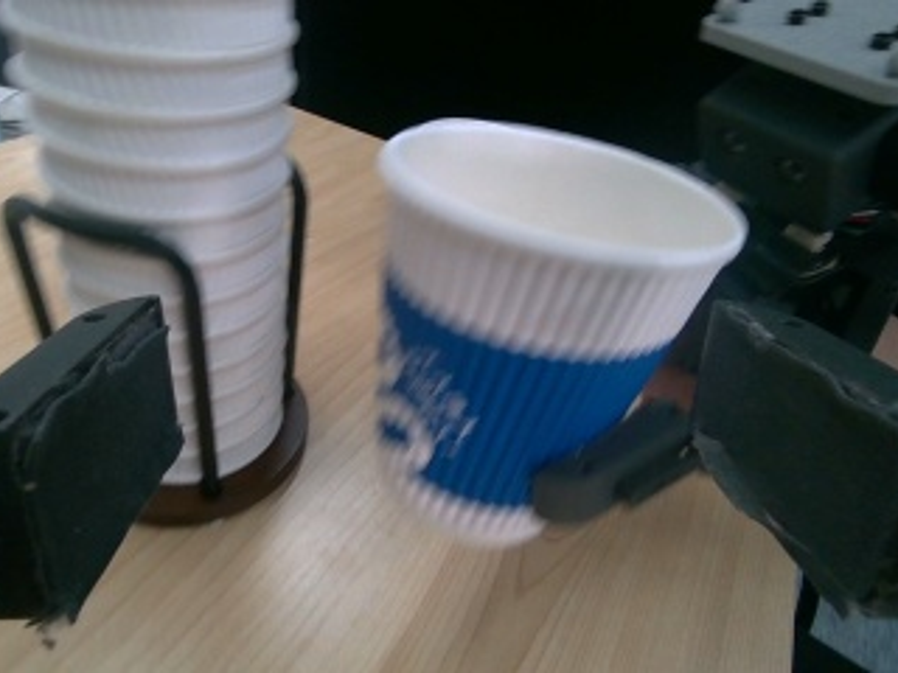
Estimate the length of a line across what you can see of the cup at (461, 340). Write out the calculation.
True size ~ 9.4 cm
Edges: (384, 452), (600, 143)
Apparent size = sqrt((600 - 384)**2 + (452 - 143)**2) = 377 px
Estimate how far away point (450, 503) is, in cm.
14.7
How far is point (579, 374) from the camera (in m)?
0.122
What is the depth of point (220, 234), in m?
0.187
